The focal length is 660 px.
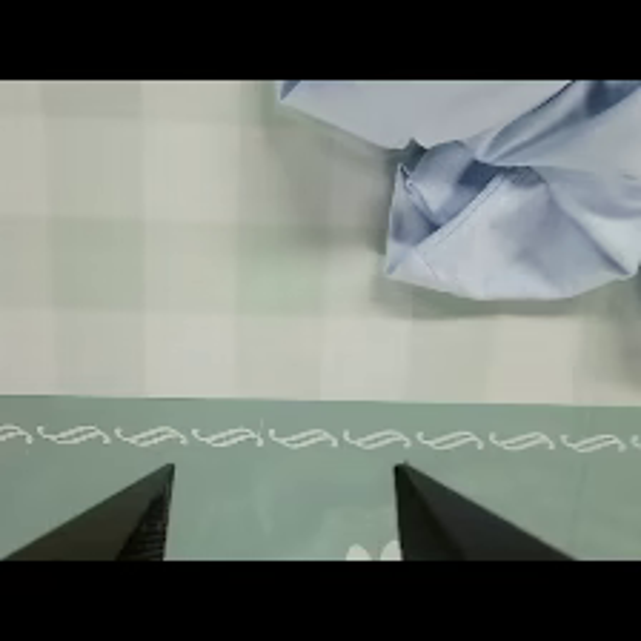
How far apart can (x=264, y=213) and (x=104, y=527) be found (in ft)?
0.619

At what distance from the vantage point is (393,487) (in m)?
0.339

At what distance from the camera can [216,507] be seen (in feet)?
1.095

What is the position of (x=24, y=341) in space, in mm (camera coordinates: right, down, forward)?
(-119, -7, 307)

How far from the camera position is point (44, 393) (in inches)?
12.35

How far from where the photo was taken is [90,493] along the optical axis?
327 millimetres

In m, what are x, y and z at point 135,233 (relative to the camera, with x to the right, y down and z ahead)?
(-0.065, -0.056, 0.298)

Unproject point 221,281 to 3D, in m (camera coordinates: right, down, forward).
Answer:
(-0.026, -0.035, 0.307)

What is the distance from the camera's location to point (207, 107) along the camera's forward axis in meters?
0.287

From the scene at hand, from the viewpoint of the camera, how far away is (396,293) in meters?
0.315

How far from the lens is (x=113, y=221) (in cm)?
29.6

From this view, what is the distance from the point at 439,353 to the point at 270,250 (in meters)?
0.098

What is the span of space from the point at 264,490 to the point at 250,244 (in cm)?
12.4

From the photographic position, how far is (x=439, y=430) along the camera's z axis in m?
0.335

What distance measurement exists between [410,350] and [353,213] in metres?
0.073

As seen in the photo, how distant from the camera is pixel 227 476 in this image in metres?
0.331

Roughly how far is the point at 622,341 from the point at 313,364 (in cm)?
15.7

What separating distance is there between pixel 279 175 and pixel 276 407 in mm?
111
